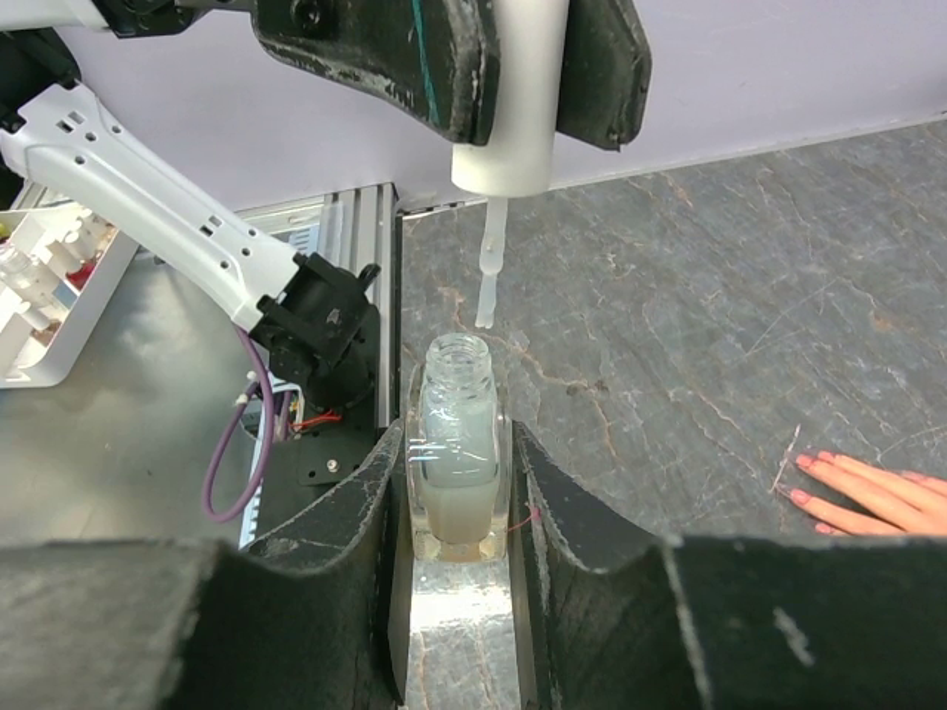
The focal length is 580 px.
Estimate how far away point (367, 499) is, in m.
0.10
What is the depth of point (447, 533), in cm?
11.6
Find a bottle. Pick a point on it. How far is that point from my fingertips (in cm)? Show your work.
Where the fingertips would meet: at (463, 437), depth ≈ 14.9 cm
Bottle: at (459, 425), depth ≈ 11.2 cm
Forward = object depth - fingertip depth = 11.2 - 14.9 = -3.7 cm
Right of the fingertips ≈ 0.0 cm
Down from the fingertips ≈ -0.7 cm
Total distance = √(forward² + right² + down²) = √((-3.7)² + 0.0² + (-0.7)²) = 3.8 cm
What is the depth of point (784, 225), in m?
0.59
